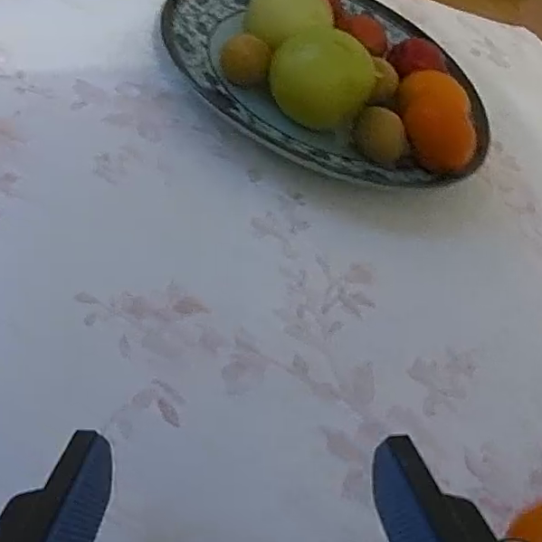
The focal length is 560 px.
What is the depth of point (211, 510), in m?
0.149
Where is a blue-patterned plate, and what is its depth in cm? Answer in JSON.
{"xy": [204, 11], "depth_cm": 25.8}
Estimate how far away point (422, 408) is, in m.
0.185
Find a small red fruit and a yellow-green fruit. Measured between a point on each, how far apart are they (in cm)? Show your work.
Small red fruit: at (409, 56), depth ≈ 25.6 cm
Yellow-green fruit: at (379, 133), depth ≈ 22.3 cm
Gap across the image ≈ 6.1 cm
Depth gap = 25.6 − 22.3 = 3.3 cm
Distance = √(gap across the image² + depth gap²) = √(6.1² + 3.3²) = 6.9 cm
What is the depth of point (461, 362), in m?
0.201
